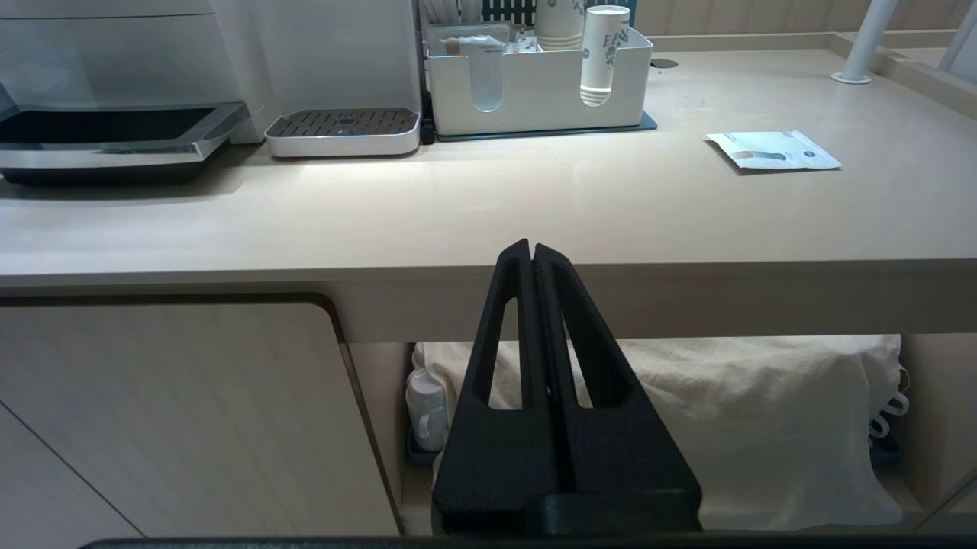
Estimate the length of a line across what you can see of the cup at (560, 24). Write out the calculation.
Physical size: about 6.6 cm
Edge pixels: (534, 24), (583, 24)
Size in the image = 583 - 534 = 49 px
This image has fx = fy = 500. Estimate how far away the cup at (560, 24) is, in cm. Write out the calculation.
Depth = focal length * physical size / size in the image = 500 * 6.6 / 49 = 67.3 cm
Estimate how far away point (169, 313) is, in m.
0.474
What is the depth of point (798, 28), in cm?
95.2
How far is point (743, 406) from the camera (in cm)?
73.3
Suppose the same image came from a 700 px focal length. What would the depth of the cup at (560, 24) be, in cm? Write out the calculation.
Depth = focal length * physical size / size in the image = 700 * 6.6 / 49 = 94.3 cm
